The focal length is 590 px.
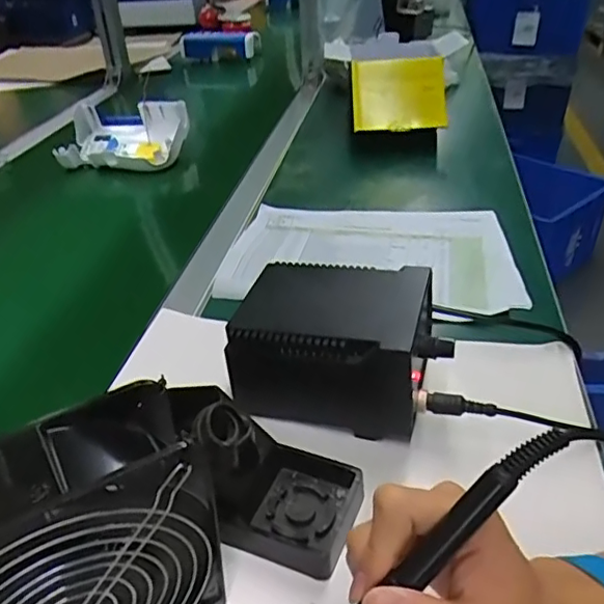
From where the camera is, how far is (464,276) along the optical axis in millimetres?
609

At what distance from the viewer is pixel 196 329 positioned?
1.857 feet

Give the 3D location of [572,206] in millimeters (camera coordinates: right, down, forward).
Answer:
(684, -243, 1497)

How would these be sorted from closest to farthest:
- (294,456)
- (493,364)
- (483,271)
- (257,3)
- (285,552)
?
1. (285,552)
2. (294,456)
3. (493,364)
4. (483,271)
5. (257,3)

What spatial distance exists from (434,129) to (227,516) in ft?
2.231

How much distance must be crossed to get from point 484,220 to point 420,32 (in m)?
1.023

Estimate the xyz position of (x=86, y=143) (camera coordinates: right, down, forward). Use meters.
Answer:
(-0.343, -0.252, 0.941)

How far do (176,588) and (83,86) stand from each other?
130.3 cm

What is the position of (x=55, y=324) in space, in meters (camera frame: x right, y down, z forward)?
(-0.435, 0.039, 1.044)

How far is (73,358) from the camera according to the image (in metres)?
1.067

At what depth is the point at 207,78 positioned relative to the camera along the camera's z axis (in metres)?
1.479

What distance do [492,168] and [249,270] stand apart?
1.435ft

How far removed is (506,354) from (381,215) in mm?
274

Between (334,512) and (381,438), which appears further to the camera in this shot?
(381,438)

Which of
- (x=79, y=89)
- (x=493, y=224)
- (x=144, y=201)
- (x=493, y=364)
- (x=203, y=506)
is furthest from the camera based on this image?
(x=79, y=89)

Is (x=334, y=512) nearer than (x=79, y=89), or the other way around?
(x=334, y=512)

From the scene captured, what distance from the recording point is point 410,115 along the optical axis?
0.900m

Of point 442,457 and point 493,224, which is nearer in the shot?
point 442,457

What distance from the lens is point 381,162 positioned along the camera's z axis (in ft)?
2.995

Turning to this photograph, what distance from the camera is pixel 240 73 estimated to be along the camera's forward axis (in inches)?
58.10

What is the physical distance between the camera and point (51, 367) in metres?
1.059

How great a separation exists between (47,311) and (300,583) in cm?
82.7

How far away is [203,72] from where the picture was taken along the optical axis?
146.9 centimetres
